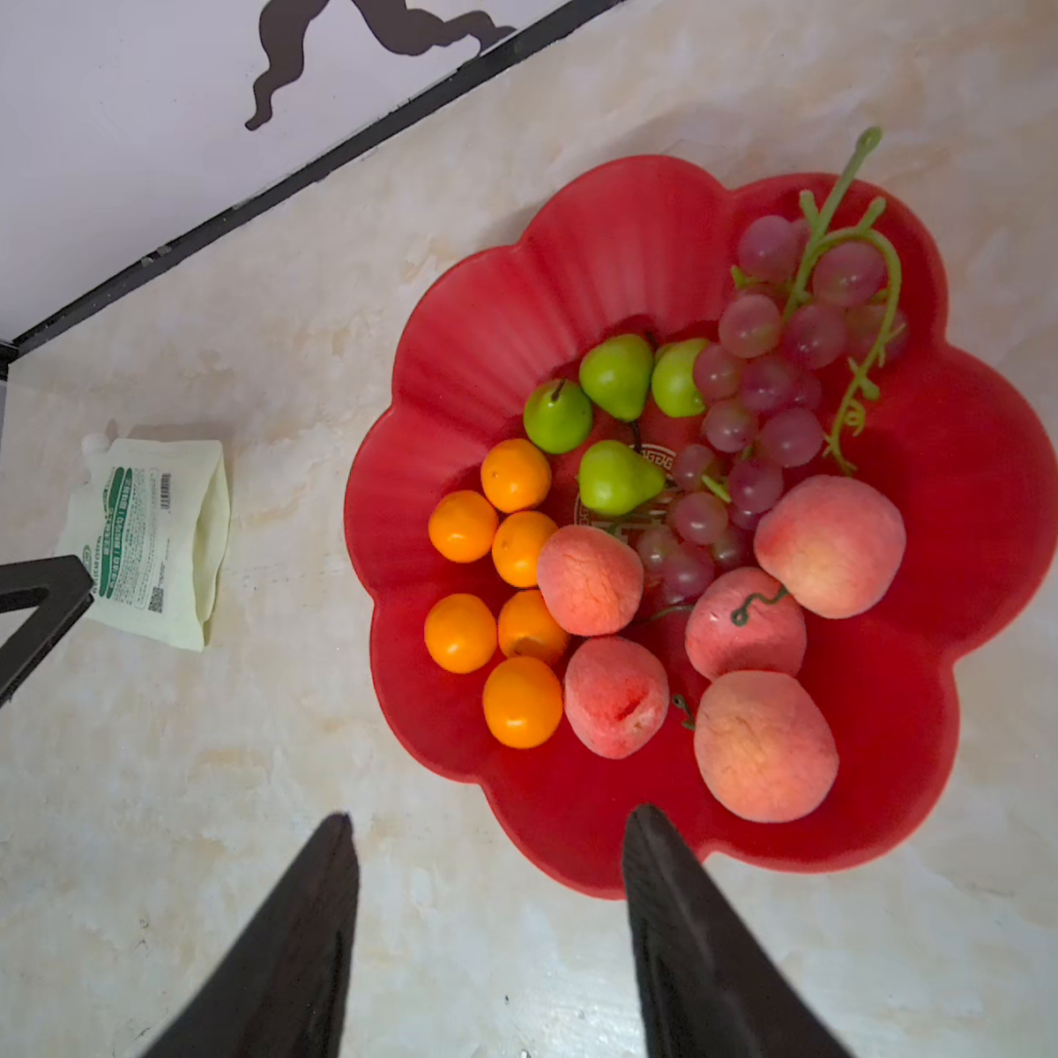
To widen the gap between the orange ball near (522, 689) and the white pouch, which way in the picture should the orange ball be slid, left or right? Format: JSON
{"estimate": "right"}

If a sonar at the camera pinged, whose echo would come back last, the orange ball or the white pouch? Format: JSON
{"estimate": "the white pouch"}

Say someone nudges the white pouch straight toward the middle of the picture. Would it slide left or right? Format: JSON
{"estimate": "right"}

